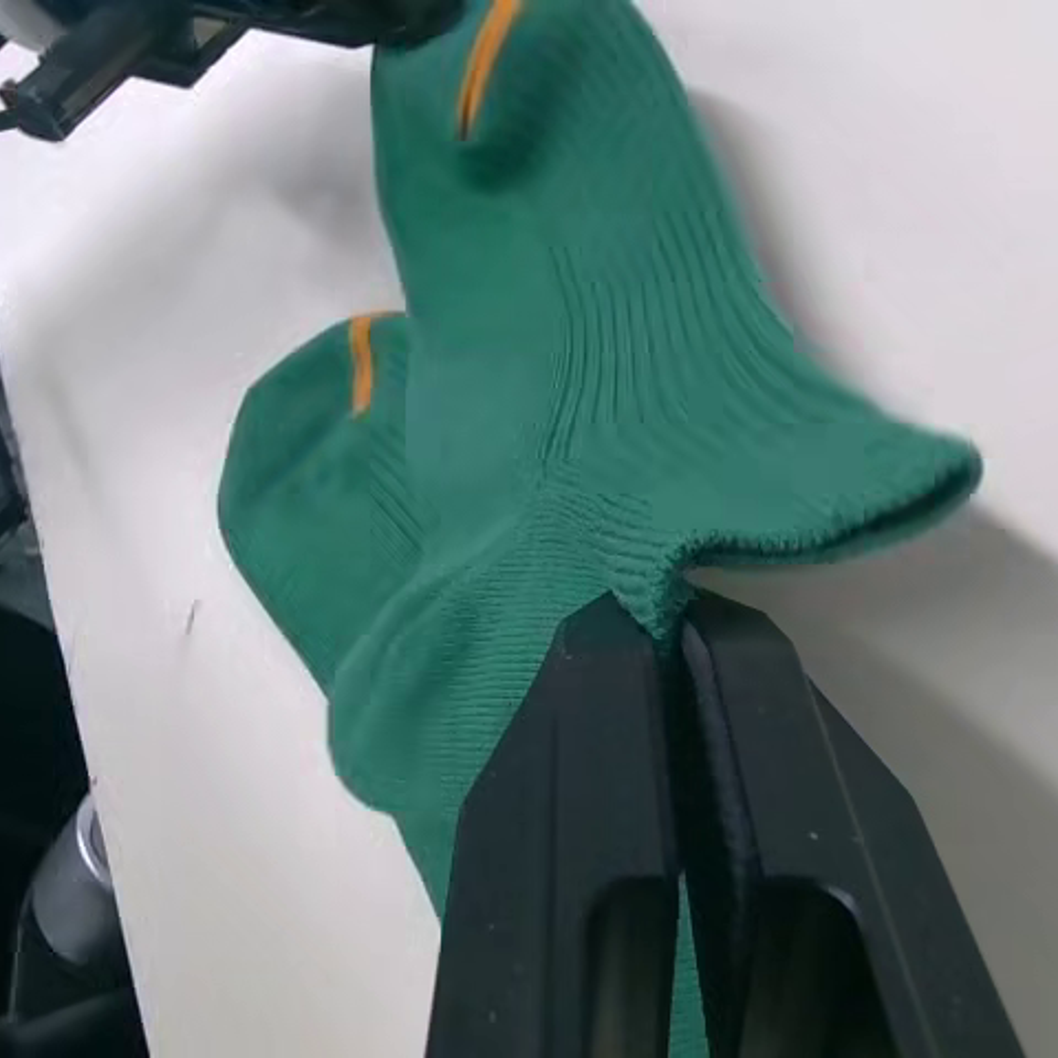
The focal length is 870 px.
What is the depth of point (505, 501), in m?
0.157
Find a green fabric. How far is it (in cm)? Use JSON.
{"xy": [598, 417], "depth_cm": 15.3}
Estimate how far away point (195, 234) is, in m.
0.310
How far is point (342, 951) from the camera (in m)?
0.159
